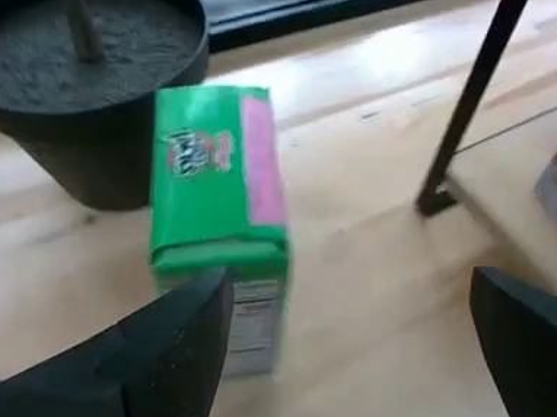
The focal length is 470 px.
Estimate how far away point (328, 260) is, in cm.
27.3
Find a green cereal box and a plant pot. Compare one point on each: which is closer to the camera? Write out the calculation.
Green cereal box: pixel (216, 188), depth ~ 14.1 cm
Plant pot: pixel (89, 145), depth ~ 21.2 cm
Depths: 14.1 < 21.2
Closer: green cereal box
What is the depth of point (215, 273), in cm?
9.8
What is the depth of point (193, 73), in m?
0.219
